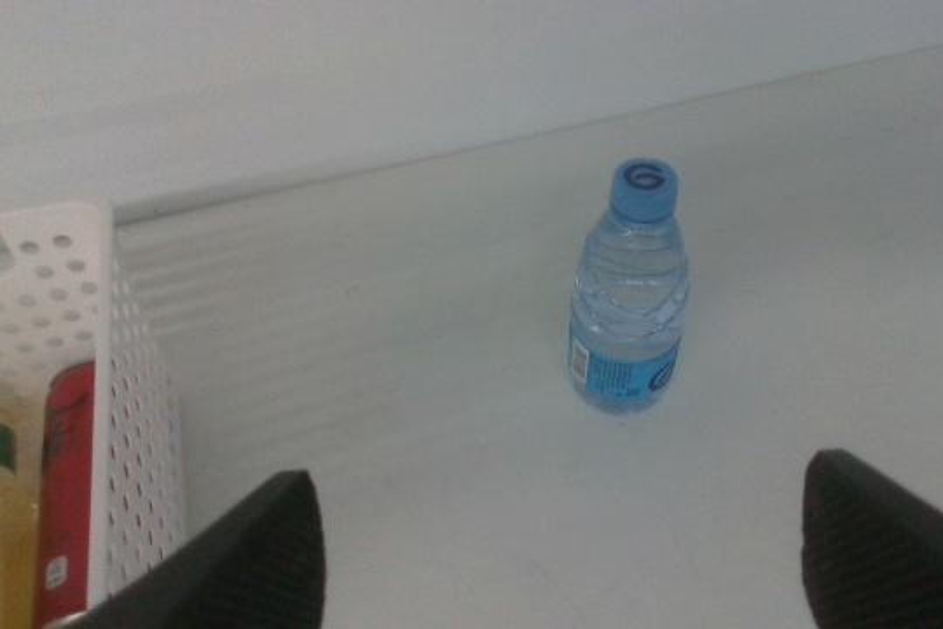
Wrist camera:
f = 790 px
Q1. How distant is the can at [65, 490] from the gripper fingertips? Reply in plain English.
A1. Something like 0.352m.

